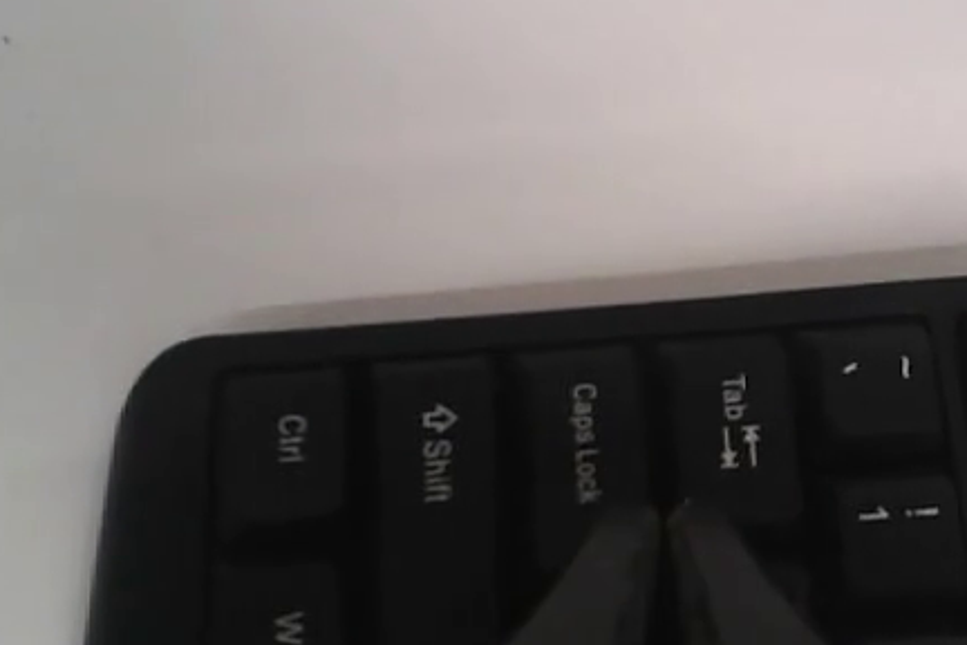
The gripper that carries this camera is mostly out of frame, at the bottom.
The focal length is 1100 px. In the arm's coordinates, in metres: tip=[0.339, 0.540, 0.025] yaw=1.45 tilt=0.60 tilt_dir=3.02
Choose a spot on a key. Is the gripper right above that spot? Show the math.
Key: pixel (730, 404)
Going straight down, the gripper lands at: (653, 635)
Error right in the image ≈ 0.009 m
Error up in the image ≈ 0.028 m
Image right, in the arm's axes = (cos(yaw), sin(yaw)) = (cos(1.45), sin(1.45)) = (0.121, 0.993)
Image up, in the arm's axes = (-sin(yaw), cos(yaw)) = (-0.993, 0.121)
Move = error right × image right + error up × image up = 0.009 × (0.121, 0.993) + 0.028 × (-0.993, 0.121) = (-0.027, 0.012) m
Goal = tip + move = (0.339, 0.540) + (-0.027, 0.012) = (0.312, 0.552) m
Distance to move = √((-0.027)² + 0.012²) = 0.030 m
Lined up (within 0.02 m)? 0.030 ≥ 0.02, so no
